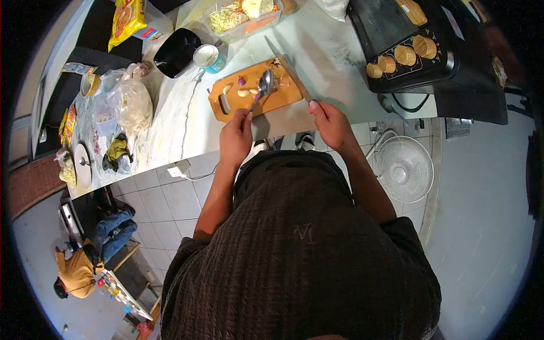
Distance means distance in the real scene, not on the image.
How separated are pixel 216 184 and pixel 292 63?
36.5cm

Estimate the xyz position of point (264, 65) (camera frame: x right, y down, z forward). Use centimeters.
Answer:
(-2.7, -28.9, 39.3)

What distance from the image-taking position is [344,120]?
317 millimetres

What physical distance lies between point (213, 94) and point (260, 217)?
1.193ft

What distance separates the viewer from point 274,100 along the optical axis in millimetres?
421

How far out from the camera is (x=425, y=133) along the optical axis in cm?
116.1

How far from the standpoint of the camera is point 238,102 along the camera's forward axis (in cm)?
42.5

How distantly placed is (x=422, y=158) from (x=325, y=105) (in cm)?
99.1

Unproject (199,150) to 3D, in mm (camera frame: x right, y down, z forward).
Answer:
(-221, -73, 478)

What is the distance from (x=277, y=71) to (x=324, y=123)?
20.3cm

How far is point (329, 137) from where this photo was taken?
1.049ft

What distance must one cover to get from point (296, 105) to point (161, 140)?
43.2 cm

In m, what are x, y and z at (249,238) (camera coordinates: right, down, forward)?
(-0.031, 0.080, 0.208)

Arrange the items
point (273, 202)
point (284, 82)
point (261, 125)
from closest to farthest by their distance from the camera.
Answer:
1. point (273, 202)
2. point (284, 82)
3. point (261, 125)

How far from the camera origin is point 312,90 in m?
0.417

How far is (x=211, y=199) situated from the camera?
14.03 inches

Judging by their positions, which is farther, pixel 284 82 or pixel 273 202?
pixel 284 82

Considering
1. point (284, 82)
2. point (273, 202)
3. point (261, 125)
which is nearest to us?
point (273, 202)

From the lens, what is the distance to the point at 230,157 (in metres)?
0.350

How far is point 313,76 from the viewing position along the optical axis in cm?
40.7

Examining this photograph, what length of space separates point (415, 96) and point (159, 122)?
2.796 ft

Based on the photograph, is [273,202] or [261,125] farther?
[261,125]
